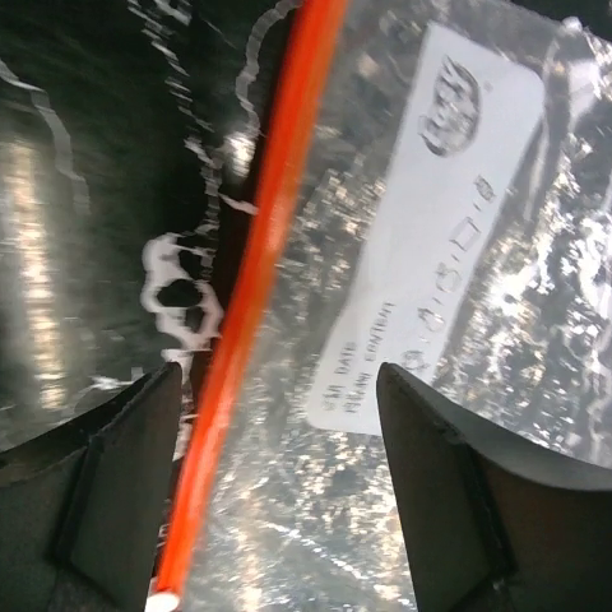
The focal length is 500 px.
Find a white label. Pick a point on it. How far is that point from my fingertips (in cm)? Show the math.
Where the fingertips would meet: pixel (278, 376), depth ≈ 14.9 cm
White label: pixel (473, 114), depth ≈ 17.0 cm
Forward = object depth - fingertip depth = 17.0 - 14.9 = 2.1 cm
Right of the fingertips ≈ 6.7 cm
Down from the fingertips ≈ -8.7 cm
Distance = sqrt(forward^2 + right^2 + down^2) = sqrt(2.1^2 + 6.7^2 + (-8.7)^2) = 11.2 cm
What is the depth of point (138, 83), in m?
0.15
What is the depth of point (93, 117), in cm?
15.0
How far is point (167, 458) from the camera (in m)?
0.14
